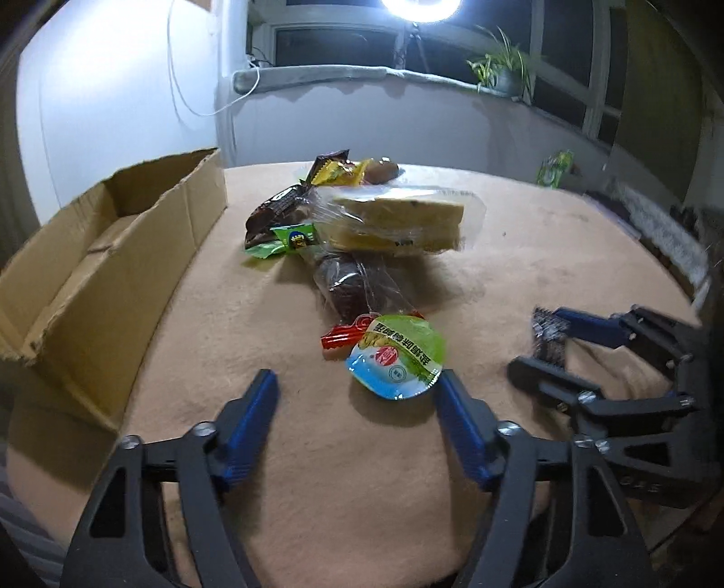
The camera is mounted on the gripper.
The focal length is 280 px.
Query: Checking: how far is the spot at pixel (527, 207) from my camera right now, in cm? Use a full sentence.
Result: Along the camera's viewing axis, the spot at pixel (527, 207) is 32.8 centimeters out.
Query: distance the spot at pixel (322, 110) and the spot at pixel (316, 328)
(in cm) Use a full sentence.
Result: From the spot at pixel (322, 110) to the spot at pixel (316, 328) it is 74.3 centimeters.
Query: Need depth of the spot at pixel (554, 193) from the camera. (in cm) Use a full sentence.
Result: The spot at pixel (554, 193) appears at a camera distance of 41.8 centimeters.
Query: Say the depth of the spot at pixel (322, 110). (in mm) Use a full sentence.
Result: Along the camera's viewing axis, the spot at pixel (322, 110) is 642 millimeters out.
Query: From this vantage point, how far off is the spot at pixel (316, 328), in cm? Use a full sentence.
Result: The camera sees the spot at pixel (316, 328) at a depth of 14.7 centimeters.
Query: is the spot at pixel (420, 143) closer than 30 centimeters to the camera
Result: no
